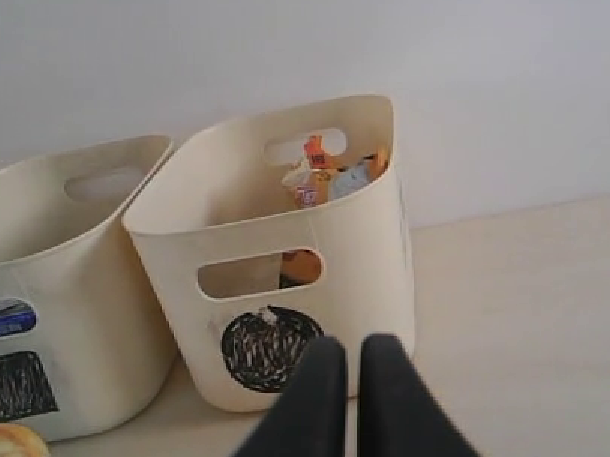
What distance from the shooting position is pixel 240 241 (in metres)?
0.443

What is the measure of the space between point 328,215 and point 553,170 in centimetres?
32.5

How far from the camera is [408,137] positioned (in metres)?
0.666

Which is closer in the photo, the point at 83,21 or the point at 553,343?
the point at 553,343

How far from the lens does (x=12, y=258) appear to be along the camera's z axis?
668 millimetres

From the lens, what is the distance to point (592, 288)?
0.546m

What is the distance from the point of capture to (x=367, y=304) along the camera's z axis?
0.468 m

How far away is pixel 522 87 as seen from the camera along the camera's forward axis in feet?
2.080

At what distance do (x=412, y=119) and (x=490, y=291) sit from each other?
0.576ft

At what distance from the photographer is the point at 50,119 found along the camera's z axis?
69.2 cm

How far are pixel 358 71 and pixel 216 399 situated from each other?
30.3 cm

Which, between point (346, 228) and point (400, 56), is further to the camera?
point (400, 56)

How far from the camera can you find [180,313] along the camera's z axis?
18.97 inches

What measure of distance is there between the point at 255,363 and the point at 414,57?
0.994 feet

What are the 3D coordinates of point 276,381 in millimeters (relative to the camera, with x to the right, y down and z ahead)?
(-18, 100, 493)

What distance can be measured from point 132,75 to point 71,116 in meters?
0.073

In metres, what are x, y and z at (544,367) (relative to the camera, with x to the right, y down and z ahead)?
(0.156, 0.091, 0.477)

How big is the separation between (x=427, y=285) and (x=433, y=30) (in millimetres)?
217

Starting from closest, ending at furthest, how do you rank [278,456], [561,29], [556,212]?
[278,456], [561,29], [556,212]

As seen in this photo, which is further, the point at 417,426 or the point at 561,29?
the point at 561,29

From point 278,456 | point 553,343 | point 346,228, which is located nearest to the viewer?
point 278,456

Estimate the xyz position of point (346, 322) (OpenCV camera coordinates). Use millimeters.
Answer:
(27, 59, 468)

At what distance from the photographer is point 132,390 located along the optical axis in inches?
21.25
